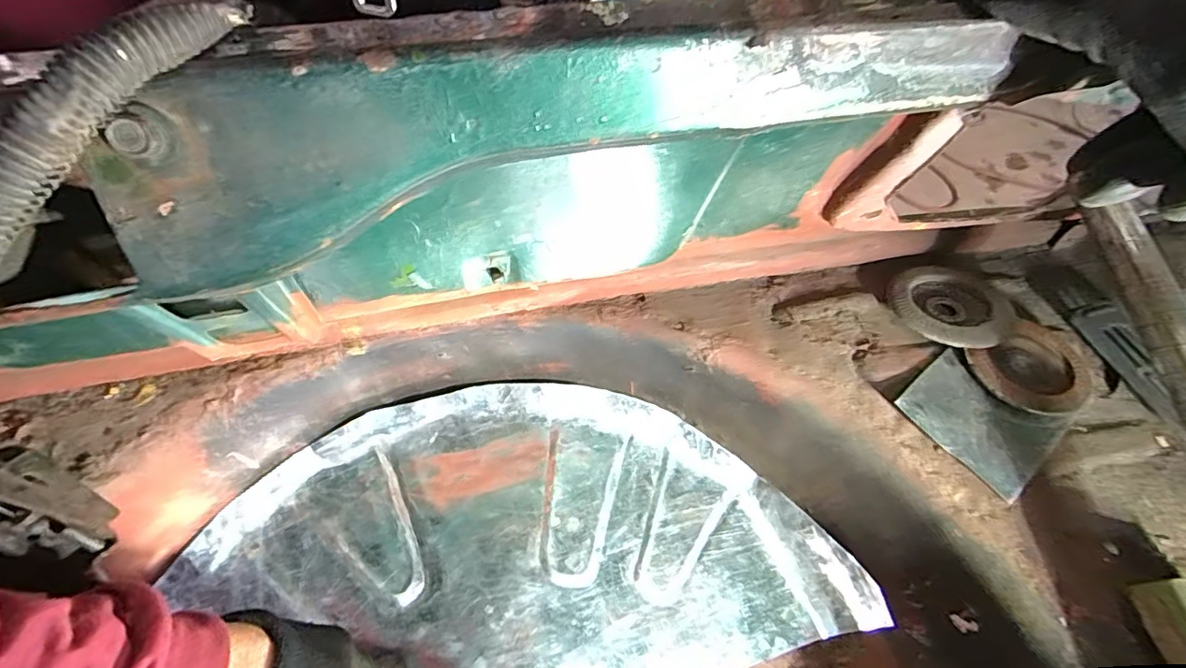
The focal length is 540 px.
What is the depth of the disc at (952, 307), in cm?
41.2
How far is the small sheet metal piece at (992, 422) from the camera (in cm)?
36.8
